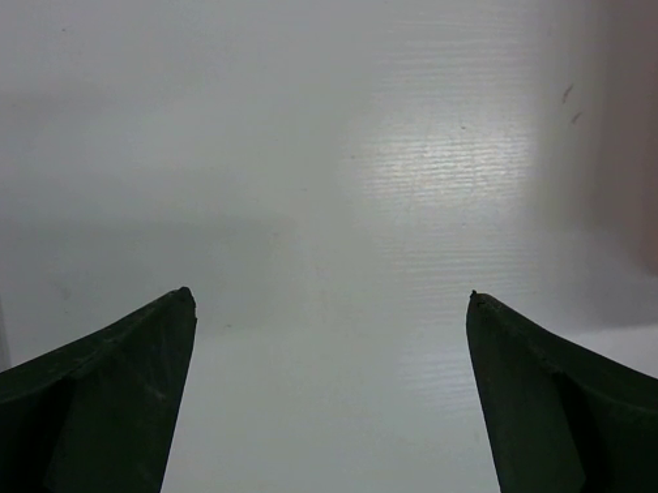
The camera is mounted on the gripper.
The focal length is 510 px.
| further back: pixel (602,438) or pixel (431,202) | Pixel (431,202) |
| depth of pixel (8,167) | 29 centimetres |
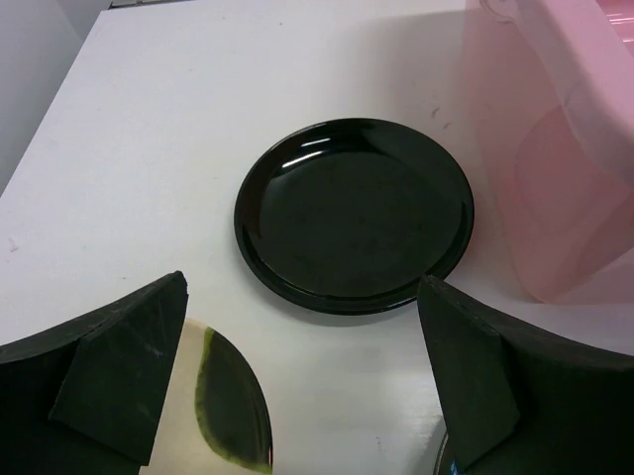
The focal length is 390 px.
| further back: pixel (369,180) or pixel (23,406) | Pixel (369,180) |
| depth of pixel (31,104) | 43 centimetres |
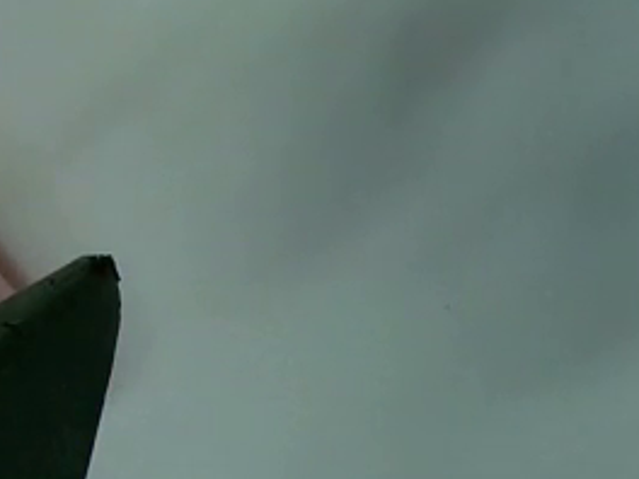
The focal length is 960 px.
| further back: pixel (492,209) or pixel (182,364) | Pixel (182,364) |
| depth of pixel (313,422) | 34 centimetres |
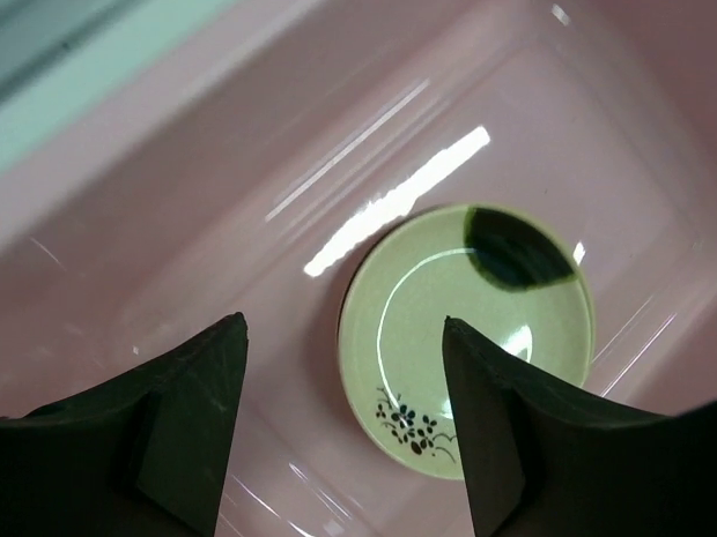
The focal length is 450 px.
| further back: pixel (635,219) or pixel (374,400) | Pixel (635,219) |
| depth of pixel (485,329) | 27 centimetres |
